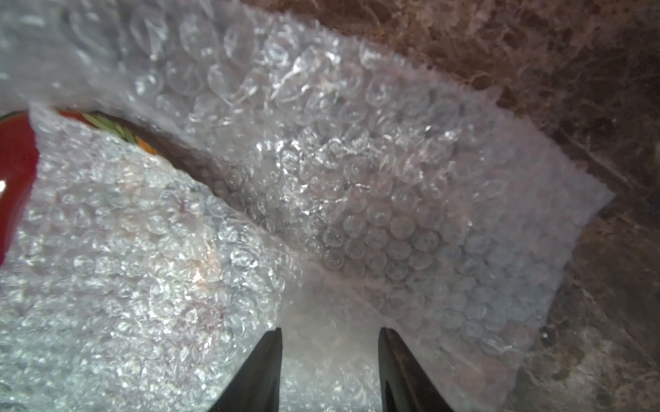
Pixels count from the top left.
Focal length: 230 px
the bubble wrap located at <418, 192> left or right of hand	right
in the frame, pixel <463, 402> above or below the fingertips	below
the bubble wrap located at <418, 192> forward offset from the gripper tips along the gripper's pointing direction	4.2 cm
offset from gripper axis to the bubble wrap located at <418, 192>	right: 4.3 cm / up: 4.5 cm
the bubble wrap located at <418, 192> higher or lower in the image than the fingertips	higher
